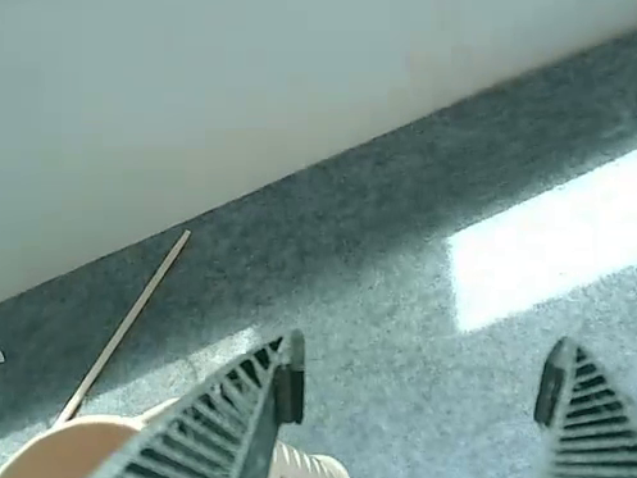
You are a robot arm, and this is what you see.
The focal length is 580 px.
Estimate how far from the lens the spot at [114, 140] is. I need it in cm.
38.8
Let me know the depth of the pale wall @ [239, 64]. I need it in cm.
37.0
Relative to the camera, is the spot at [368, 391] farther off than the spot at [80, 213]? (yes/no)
No.
